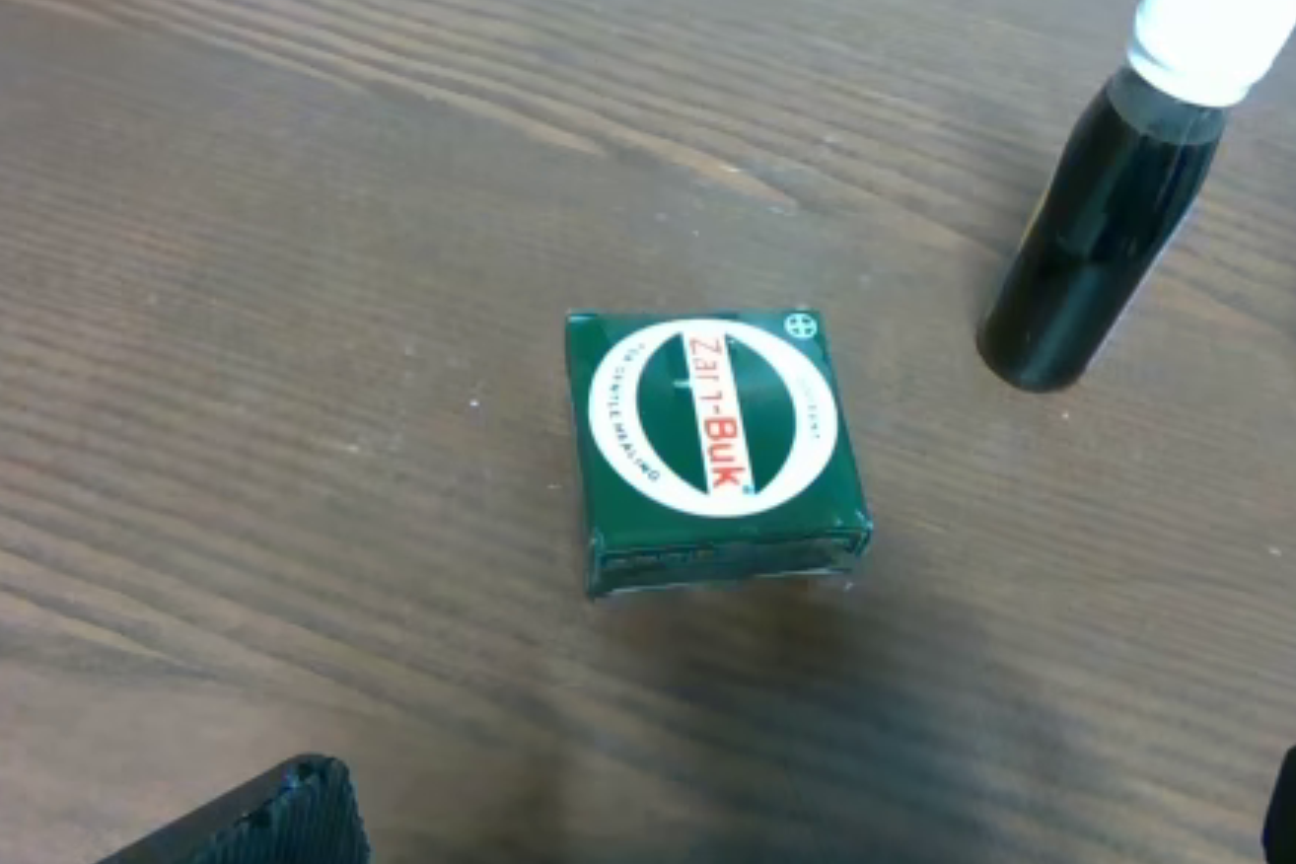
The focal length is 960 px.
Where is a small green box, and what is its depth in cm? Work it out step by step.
Location: (720, 486)
Edge pixels: (579, 455), (847, 432)
Apparent span = √((847 − 579)² + (455 − 432)²) = 269 px
Real span ≈ 6.0 cm
Distance = focal length × real span ÷ apparent span = 960 × 6.0 ÷ 269 = 21.4 cm
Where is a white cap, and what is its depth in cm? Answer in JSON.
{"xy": [1220, 4], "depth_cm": 19.4}
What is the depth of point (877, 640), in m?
0.221
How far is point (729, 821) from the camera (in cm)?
19.3
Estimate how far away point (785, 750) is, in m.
0.203
